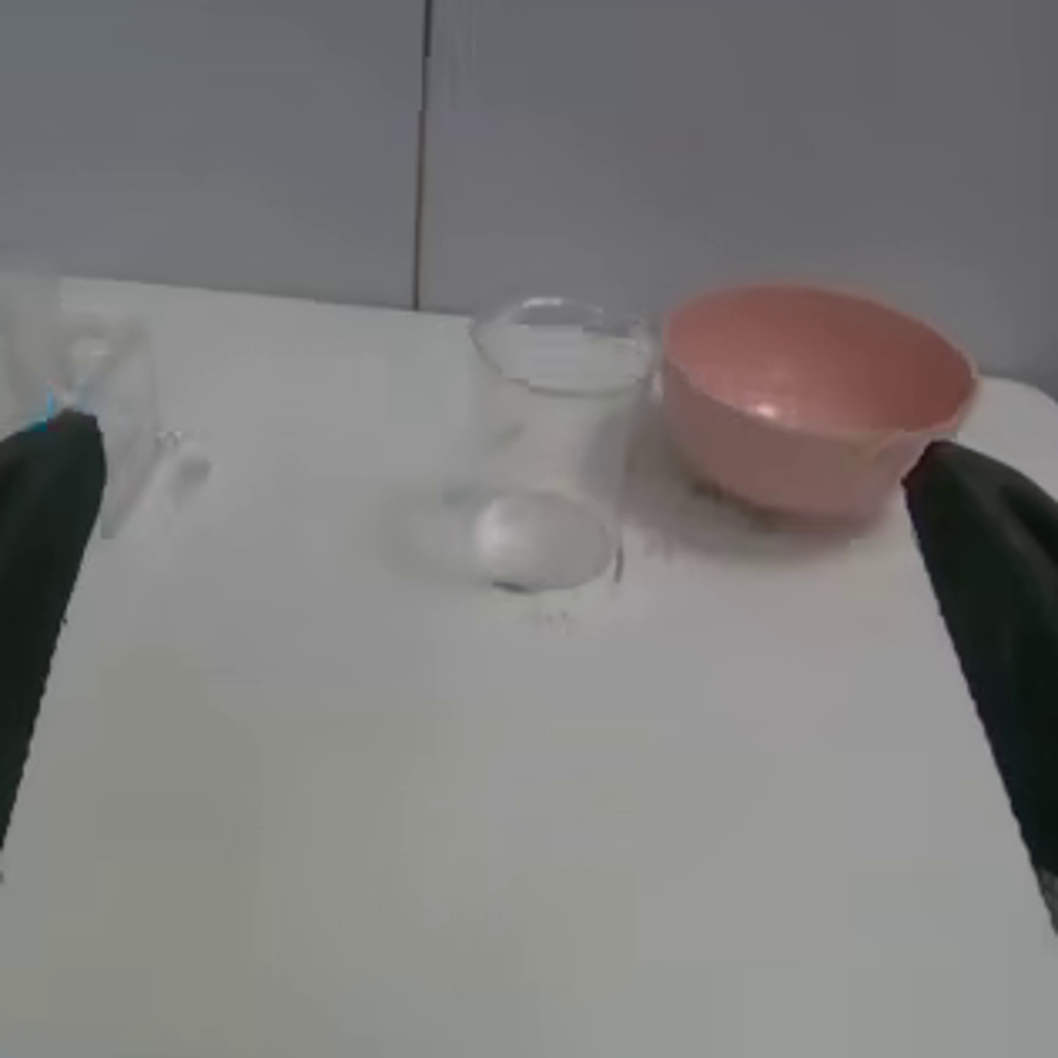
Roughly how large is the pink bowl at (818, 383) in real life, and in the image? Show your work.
Real size ≈ 14.6 cm
Edges: (664, 400), (969, 400)
Size in pixels = 969 − 664 = 305 px
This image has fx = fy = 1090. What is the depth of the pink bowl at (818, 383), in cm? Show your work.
Distance from the camera = focal length × real size ÷ size in pixels = 1090 × 14.6 ÷ 305 = 52.2 cm
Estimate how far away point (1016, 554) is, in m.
0.097
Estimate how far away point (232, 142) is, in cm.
63.8
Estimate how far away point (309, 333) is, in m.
0.659
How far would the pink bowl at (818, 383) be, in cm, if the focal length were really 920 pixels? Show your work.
Distance from the camera = focal length × real size ÷ size in pixels = 920 × 14.6 ÷ 305 = 44.0 cm
